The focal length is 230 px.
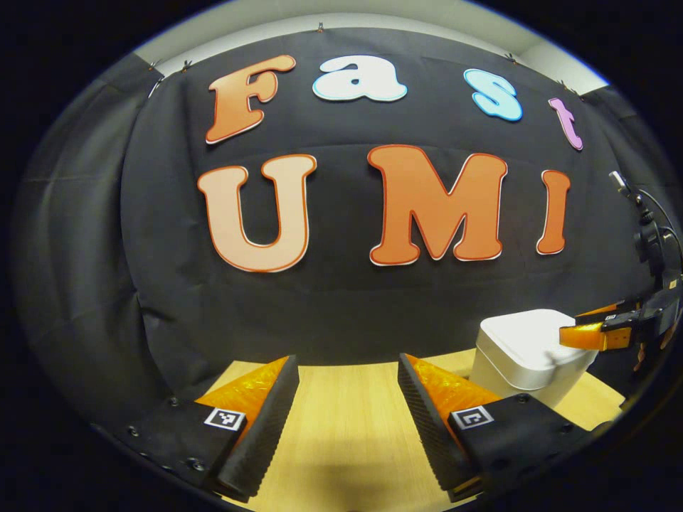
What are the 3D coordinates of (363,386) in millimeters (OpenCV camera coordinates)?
(59, 402, 522)

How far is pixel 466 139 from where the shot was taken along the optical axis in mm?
437

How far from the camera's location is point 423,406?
8.0 centimetres

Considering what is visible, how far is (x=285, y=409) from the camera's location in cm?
9.8

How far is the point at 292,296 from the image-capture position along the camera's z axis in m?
0.557

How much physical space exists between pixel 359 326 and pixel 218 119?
0.745m

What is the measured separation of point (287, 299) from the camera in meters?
0.558

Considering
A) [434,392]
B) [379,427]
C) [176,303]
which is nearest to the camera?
[434,392]

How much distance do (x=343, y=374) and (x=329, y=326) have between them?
179mm

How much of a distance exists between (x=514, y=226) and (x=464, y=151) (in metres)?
0.266

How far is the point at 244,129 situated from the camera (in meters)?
0.444

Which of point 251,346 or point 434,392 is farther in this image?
point 251,346

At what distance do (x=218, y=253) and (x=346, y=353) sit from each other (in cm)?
47.2

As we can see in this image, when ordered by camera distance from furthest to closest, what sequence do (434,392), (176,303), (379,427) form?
1. (176,303)
2. (379,427)
3. (434,392)

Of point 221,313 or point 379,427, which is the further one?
point 221,313

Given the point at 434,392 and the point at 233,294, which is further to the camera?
the point at 233,294

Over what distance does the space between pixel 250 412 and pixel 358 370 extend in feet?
2.015

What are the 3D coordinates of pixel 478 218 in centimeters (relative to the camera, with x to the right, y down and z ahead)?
(34.2, -10.8, 49.0)

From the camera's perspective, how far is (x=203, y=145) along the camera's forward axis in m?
0.452

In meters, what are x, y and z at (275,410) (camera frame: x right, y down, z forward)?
(-0.033, 0.085, 0.083)

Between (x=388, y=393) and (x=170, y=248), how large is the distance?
2.343 feet

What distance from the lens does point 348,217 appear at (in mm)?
502

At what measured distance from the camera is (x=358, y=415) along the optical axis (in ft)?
1.359
